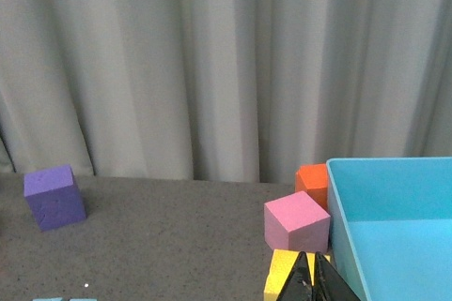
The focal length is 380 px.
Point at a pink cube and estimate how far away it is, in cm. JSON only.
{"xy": [298, 224], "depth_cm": 42.9}
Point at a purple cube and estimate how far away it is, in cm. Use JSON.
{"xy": [51, 192], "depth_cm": 49.4}
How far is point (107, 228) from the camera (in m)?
0.52
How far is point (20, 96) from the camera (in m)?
0.54
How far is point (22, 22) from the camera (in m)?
0.49
